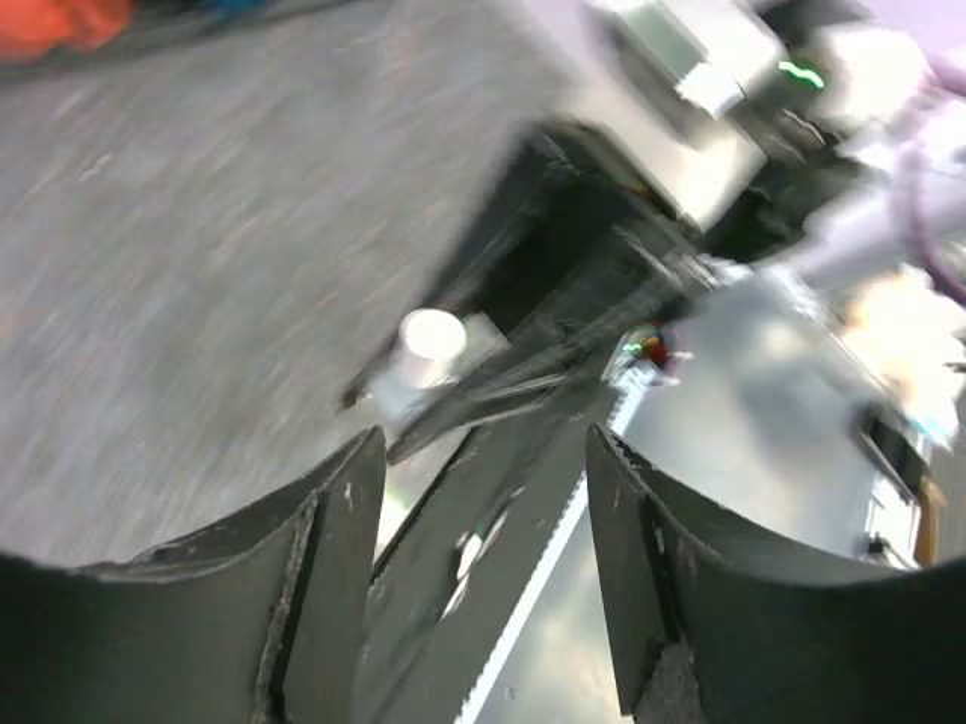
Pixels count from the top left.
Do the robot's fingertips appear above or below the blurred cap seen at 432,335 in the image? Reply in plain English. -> In the image, the robot's fingertips are below the blurred cap seen at 432,335.
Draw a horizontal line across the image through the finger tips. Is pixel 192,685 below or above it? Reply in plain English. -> In the image, pixel 192,685 is below the finger tips.
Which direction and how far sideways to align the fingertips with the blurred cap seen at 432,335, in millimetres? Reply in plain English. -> The arm's lateral step to align the jaws with the blurred cap seen at 432,335 is 15 mm left.
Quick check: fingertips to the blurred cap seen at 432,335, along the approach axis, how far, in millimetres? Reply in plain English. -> The along-axis distance from the fingertips to the blurred cap seen at 432,335 works out to 34 mm.
